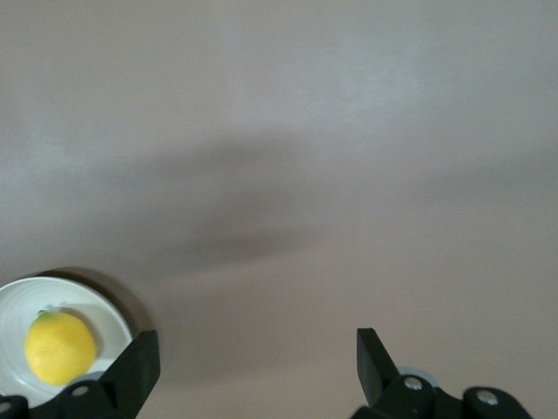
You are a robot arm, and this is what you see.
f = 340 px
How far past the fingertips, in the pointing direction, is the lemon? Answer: 7.9 inches.
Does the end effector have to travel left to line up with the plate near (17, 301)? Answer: Yes.
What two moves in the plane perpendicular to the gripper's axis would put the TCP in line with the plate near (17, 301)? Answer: Left 12.3 inches, down 3.2 inches.
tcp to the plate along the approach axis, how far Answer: 9.6 inches.
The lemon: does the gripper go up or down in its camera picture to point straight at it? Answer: Down.
